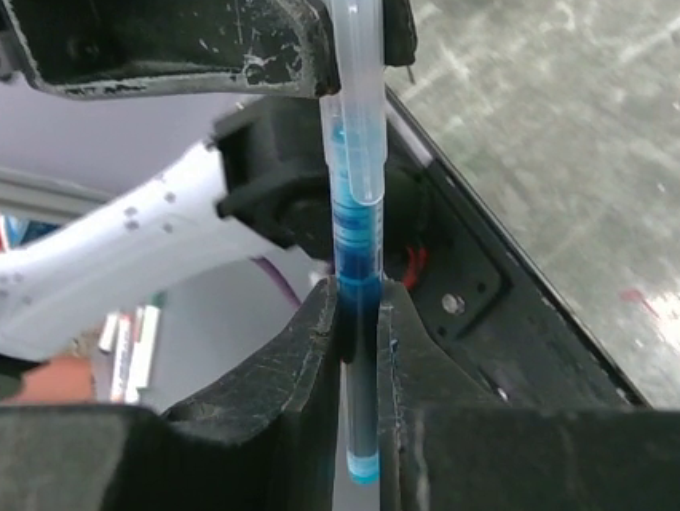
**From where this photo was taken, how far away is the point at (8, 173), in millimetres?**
622

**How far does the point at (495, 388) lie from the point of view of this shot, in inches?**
14.6

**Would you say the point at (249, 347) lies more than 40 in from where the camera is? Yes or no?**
No.

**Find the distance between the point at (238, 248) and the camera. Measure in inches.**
14.7

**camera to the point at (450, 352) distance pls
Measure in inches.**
15.7

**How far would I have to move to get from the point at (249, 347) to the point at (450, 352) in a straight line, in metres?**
0.236

